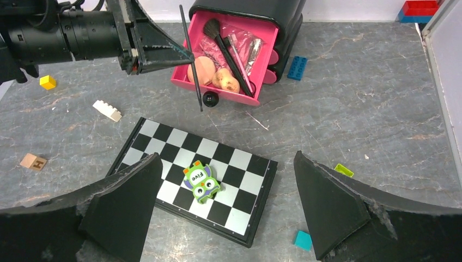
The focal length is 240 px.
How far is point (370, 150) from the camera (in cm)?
46.6
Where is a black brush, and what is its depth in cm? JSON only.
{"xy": [212, 25], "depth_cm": 46.2}
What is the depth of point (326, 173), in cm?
10.6
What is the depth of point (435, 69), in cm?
53.2
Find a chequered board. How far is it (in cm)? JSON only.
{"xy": [228, 215], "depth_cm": 41.3}
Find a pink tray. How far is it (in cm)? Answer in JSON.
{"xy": [262, 28], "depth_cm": 43.9}
